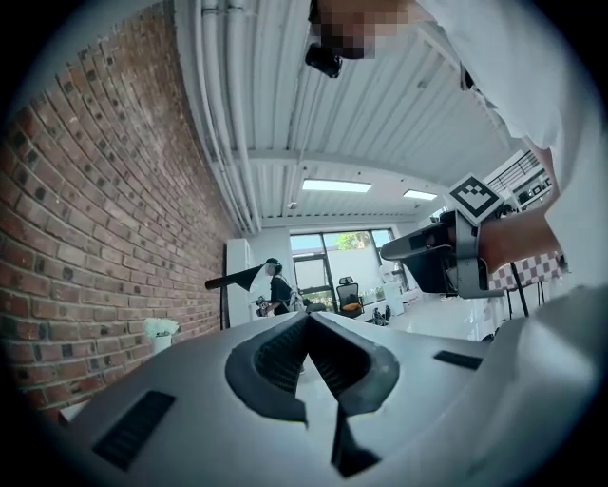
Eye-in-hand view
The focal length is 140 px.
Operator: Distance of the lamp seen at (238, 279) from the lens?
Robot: ~58 cm
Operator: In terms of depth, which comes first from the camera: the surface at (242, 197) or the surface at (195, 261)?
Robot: the surface at (195, 261)
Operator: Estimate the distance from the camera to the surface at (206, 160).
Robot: ~126 cm
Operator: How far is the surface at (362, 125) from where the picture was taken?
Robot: ~151 cm
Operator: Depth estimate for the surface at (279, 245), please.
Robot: ~330 cm
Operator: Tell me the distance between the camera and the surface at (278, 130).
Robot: ~150 cm
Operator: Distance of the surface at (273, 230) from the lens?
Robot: ~339 cm
